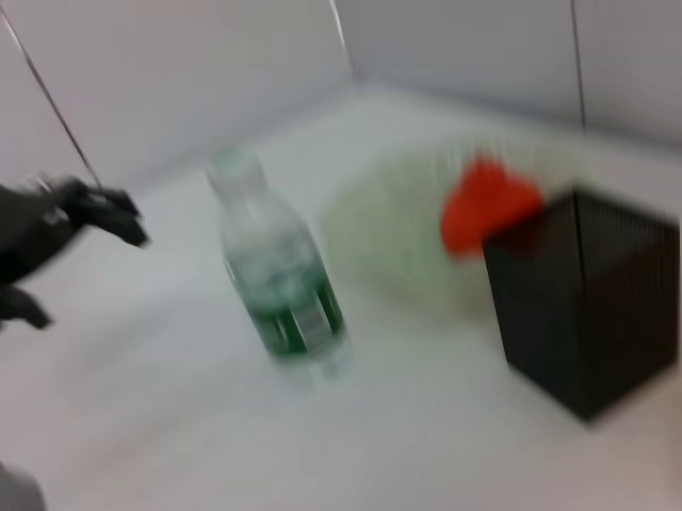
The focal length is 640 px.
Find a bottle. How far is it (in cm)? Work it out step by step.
Pixel: (282, 277)
Edges: (227, 156), (311, 352)
Size in the image = sqrt((311 - 227)**2 + (352 - 156)**2) = 213 px
Actual size ~ 13.8 cm
Depth = focal length * actual size / size in the image = 640 * 13.8 / 213 = 41.5 cm
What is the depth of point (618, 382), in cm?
35.9
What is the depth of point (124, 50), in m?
0.811
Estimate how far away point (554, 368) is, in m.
0.363
